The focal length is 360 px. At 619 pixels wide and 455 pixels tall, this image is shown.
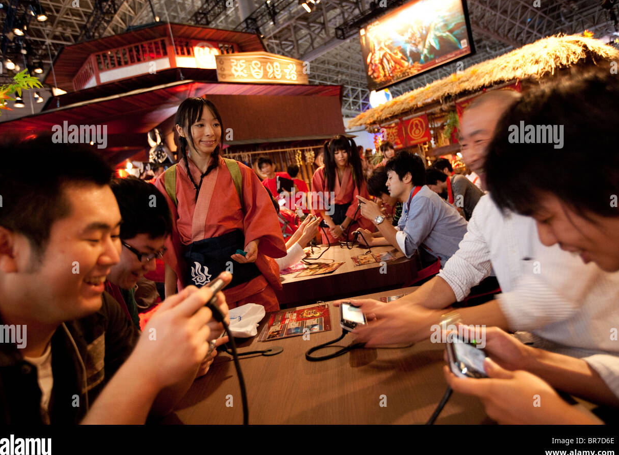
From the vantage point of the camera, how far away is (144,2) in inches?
489

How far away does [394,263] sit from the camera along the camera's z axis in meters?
2.38

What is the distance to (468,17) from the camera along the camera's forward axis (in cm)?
669

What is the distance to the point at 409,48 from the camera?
787cm

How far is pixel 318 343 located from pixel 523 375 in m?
0.73

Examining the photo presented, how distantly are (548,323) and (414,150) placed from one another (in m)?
8.33

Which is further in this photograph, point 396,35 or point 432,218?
point 396,35

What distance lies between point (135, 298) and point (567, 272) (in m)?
2.10

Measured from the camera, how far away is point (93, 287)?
820 mm

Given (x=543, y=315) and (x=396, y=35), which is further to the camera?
(x=396, y=35)

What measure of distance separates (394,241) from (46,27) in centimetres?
1559

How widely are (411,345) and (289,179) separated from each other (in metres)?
4.26

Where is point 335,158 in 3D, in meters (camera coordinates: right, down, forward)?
(0.29, -0.78, 4.10)

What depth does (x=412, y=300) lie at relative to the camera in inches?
58.3

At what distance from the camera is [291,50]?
51.8ft

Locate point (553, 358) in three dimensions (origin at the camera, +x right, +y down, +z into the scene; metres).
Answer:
(0.58, 0.31, 0.87)

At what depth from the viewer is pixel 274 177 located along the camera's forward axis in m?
5.36

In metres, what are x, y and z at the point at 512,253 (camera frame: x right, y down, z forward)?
(0.72, 0.09, 1.29)

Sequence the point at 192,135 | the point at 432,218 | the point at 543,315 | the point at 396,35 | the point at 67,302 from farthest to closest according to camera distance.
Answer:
the point at 396,35 > the point at 432,218 > the point at 192,135 > the point at 543,315 > the point at 67,302

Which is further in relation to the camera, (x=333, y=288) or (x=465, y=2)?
(x=465, y=2)

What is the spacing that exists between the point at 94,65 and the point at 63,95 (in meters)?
1.32

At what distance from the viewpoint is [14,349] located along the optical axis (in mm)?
792

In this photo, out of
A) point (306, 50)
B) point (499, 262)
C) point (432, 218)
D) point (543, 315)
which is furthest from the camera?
point (306, 50)
